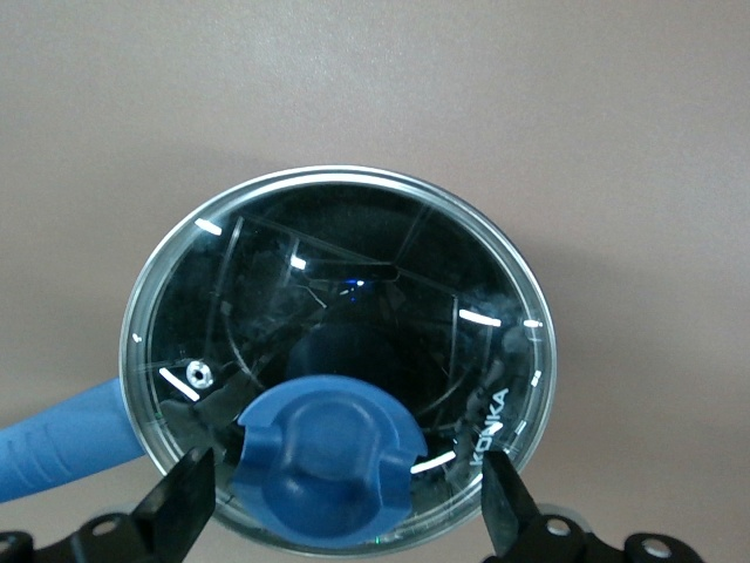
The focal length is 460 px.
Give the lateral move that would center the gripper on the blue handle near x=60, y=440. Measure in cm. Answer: Left by 12.4 cm
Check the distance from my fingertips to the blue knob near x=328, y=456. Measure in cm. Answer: 2.1 cm
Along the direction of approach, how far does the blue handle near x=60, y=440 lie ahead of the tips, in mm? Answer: 25 mm
